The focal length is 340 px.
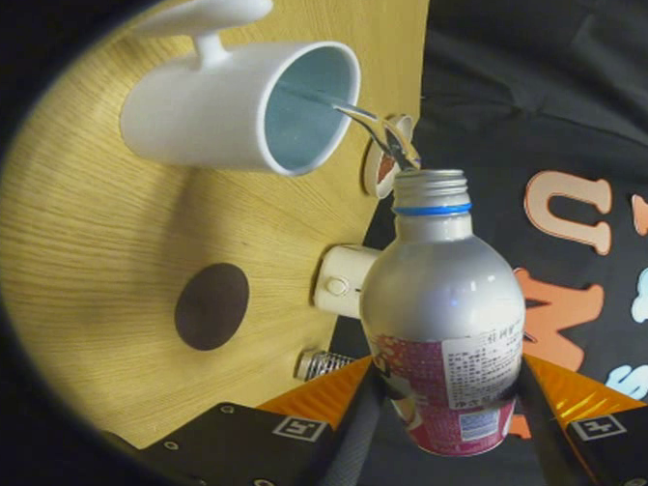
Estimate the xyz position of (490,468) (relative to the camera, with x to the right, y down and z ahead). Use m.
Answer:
(0.307, 0.706, 0.505)

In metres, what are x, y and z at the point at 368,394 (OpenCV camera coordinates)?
(0.011, 0.072, 0.111)

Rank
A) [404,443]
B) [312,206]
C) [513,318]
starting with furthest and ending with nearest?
1. [404,443]
2. [312,206]
3. [513,318]

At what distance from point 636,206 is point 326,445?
114.2 centimetres

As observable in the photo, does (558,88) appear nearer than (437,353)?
No

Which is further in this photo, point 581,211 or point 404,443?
point 581,211

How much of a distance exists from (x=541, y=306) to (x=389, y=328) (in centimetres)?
69.5

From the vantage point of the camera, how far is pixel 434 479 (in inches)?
20.71

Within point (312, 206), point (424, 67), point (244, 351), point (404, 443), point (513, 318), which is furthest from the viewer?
point (424, 67)

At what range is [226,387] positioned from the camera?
0.920ft

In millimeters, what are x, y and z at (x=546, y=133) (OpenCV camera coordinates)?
(652, -473, 833)

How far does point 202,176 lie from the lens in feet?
0.66

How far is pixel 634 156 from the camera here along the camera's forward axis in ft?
2.47

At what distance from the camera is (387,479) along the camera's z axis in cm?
55.2

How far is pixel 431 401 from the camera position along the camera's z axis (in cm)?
10.2

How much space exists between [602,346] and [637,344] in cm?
14.5

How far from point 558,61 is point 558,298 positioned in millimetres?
906

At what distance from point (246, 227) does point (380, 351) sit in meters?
0.20

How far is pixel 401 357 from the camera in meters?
0.10

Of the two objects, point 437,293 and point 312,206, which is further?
point 312,206

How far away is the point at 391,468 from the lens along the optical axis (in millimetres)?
565

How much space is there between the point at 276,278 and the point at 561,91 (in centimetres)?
107.3

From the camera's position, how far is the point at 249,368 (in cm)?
32.8
